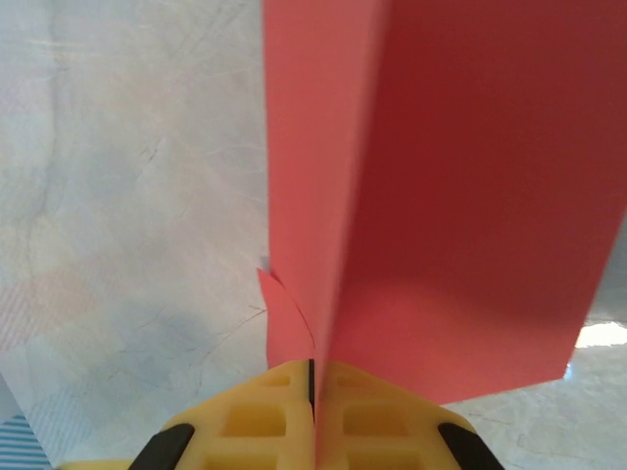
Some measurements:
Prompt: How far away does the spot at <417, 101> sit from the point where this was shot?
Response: Approximately 0.088m.

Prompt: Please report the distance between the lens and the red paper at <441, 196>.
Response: Roughly 0.093m from the viewpoint.

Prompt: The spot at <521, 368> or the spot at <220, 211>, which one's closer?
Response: The spot at <521, 368> is closer.

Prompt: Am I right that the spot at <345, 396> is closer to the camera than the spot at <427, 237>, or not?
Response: Yes

